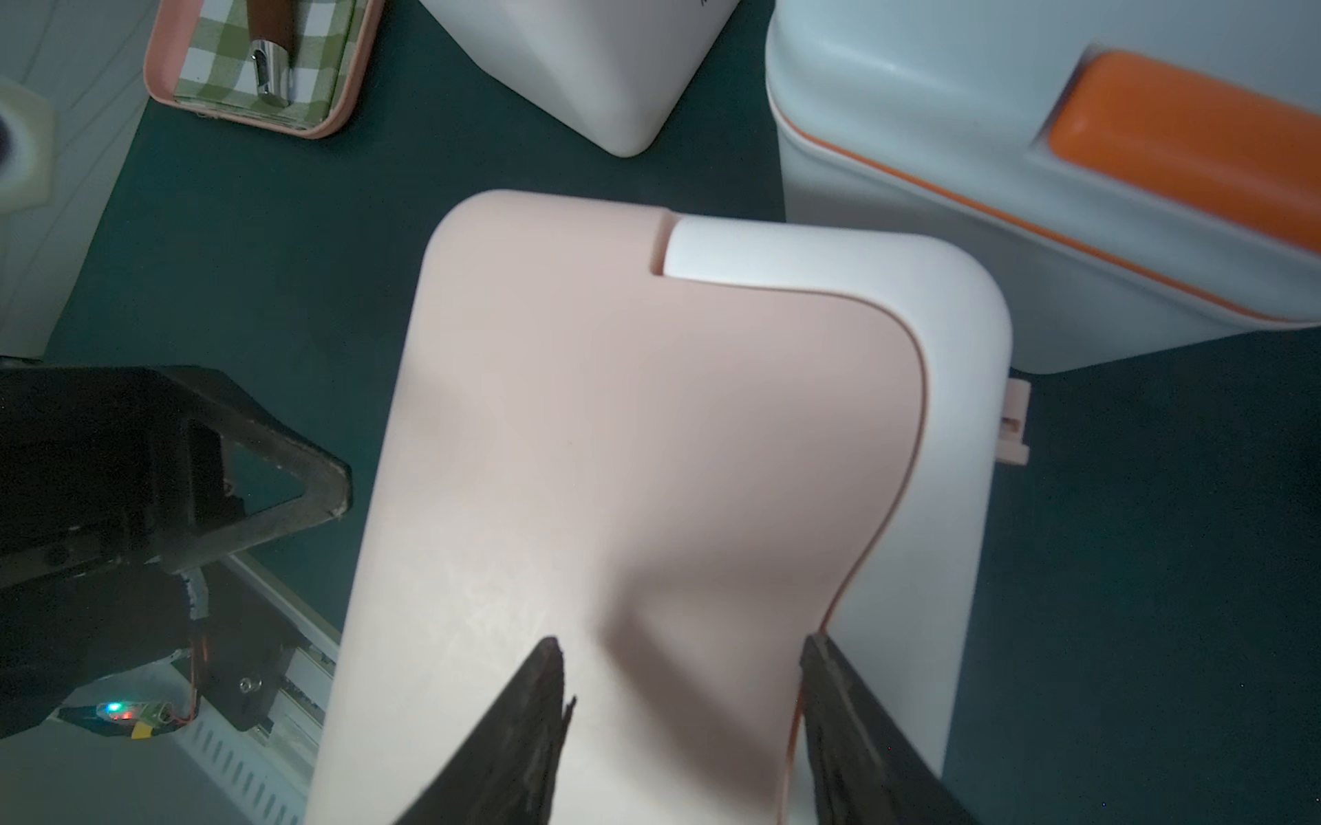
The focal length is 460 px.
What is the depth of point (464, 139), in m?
0.313
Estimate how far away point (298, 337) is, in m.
0.337
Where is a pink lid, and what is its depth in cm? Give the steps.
Location: (607, 430)
Opposite edges: (373, 490), (838, 593)
Span in pixels = sqrt((838 - 373)**2 + (593 - 490)**2) = 476 px
Actual span ~ 12.8 cm
Depth = focal length * actual span / span in pixels = 460 * 12.8 / 476 = 12.4 cm
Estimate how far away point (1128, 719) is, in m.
0.206
